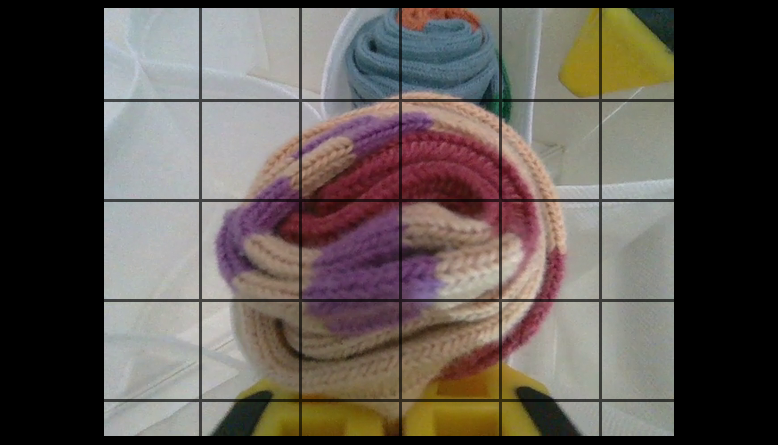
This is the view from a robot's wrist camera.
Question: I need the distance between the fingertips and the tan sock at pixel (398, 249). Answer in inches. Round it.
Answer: 2 inches, roughly.

